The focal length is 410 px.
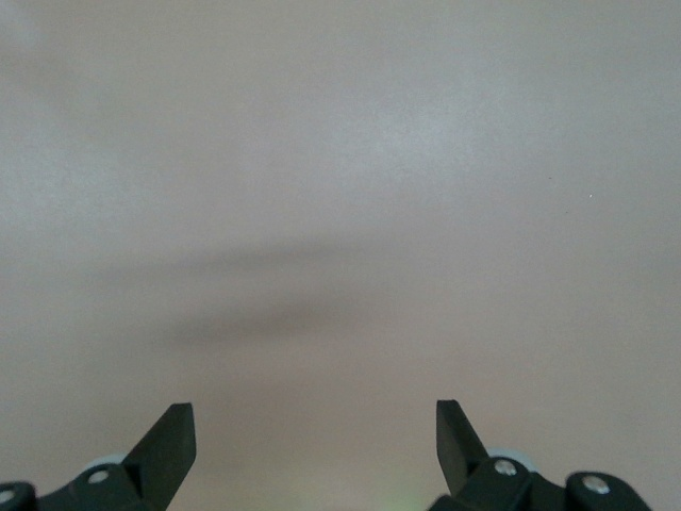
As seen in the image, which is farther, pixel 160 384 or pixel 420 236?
pixel 160 384

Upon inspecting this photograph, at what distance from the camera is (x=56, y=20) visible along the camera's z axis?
22.43 inches

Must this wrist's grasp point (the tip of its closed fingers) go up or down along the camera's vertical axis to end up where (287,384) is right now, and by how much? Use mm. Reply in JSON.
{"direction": "down", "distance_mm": 145}

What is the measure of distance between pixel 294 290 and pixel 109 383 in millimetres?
348

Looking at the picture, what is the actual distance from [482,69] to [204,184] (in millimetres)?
427

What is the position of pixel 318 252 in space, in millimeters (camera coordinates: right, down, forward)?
(-37, -6, 619)

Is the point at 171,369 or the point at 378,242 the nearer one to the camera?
the point at 378,242

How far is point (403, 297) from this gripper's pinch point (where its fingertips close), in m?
0.476

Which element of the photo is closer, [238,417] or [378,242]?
[378,242]

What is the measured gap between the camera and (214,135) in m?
0.592

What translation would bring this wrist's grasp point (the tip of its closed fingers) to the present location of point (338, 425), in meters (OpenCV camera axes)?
(0.004, 0.215, 0.506)

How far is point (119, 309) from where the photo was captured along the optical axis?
2.115 ft

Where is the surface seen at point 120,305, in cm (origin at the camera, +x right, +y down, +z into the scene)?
(-35.0, 7.5, 64.3)

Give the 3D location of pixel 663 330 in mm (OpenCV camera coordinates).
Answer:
(491, 113, 626)

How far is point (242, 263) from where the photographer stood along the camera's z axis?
62.6 cm

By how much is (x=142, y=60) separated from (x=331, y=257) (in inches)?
15.26

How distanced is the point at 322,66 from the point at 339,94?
0.044 metres

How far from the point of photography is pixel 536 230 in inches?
23.77

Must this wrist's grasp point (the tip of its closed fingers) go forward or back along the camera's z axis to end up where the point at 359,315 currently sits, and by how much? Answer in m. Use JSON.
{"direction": "forward", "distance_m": 0.472}

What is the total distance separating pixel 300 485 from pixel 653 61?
2.731 feet

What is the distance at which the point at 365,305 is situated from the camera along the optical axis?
0.632 m

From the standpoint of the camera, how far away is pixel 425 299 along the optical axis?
62.8cm

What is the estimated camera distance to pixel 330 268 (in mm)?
623

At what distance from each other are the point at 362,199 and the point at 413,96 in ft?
0.525

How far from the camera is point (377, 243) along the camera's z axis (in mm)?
614
